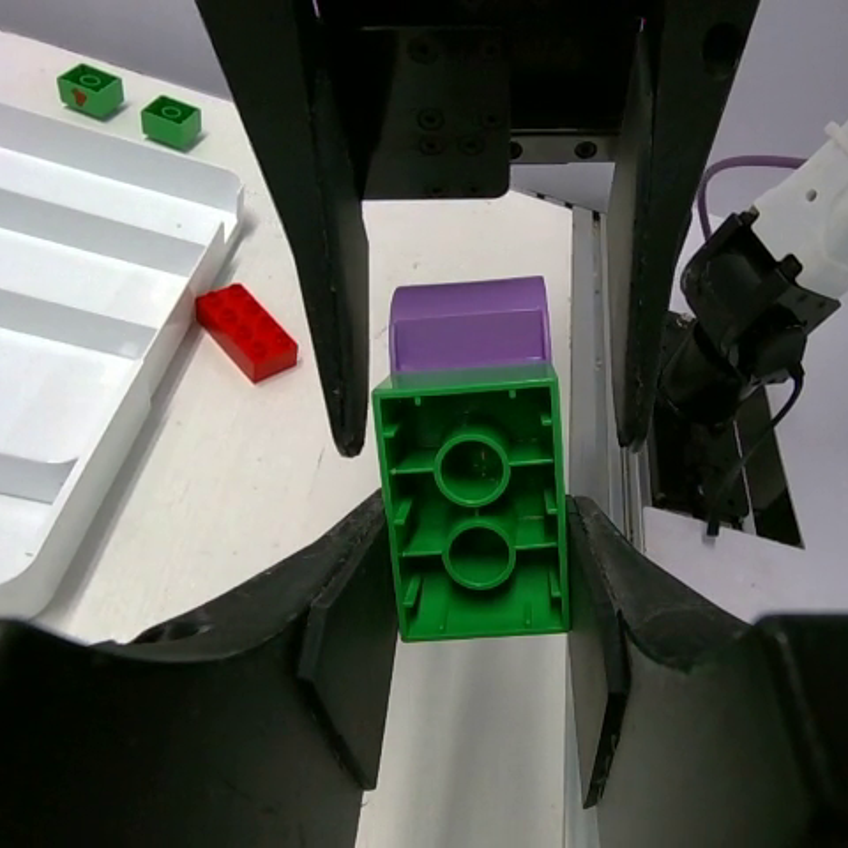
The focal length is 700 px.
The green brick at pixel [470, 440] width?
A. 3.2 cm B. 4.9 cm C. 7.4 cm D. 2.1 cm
A

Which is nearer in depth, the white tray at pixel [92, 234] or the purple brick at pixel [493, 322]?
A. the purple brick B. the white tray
A

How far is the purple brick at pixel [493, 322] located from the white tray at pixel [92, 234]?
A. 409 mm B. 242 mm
A

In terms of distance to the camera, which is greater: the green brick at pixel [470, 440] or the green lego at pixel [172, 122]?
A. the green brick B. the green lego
B

